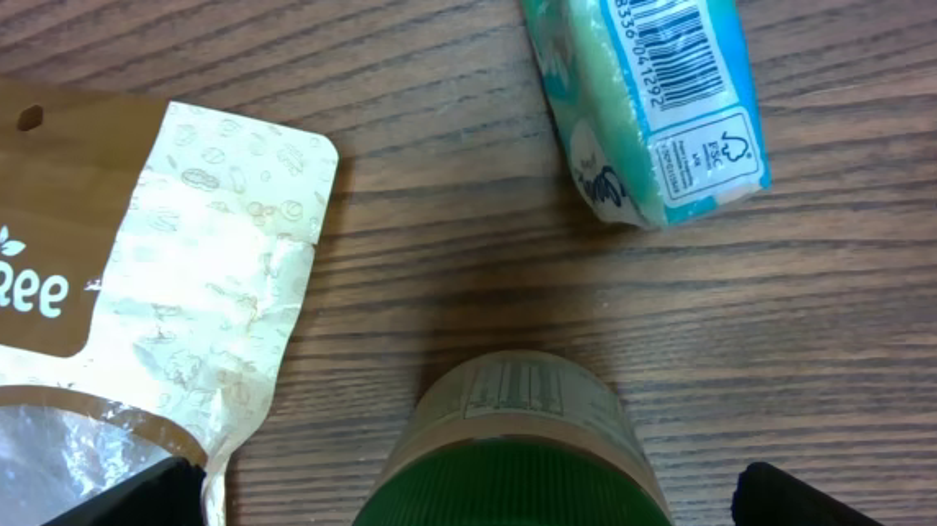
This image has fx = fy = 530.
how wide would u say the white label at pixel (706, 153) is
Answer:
About 17 mm.
